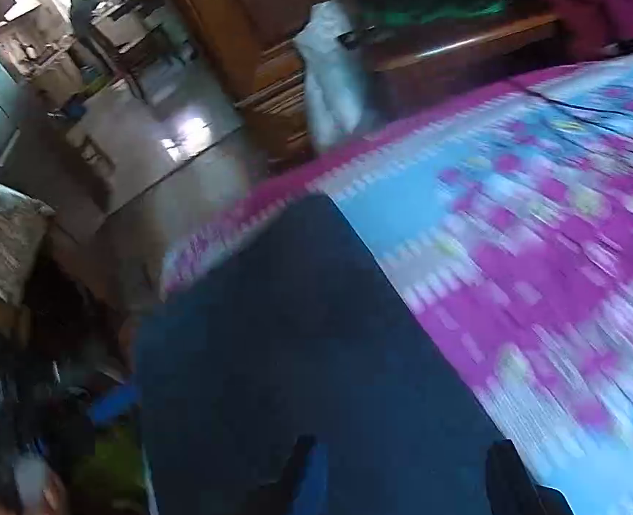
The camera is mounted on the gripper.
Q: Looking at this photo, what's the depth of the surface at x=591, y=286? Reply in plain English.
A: From the lens, the surface at x=591, y=286 is about 0.215 m away.
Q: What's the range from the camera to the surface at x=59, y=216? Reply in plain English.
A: The range from the camera to the surface at x=59, y=216 is 1.432 m.
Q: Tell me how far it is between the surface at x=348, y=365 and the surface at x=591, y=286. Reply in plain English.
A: The 3D distance between the surface at x=348, y=365 and the surface at x=591, y=286 comes to 0.144 m.
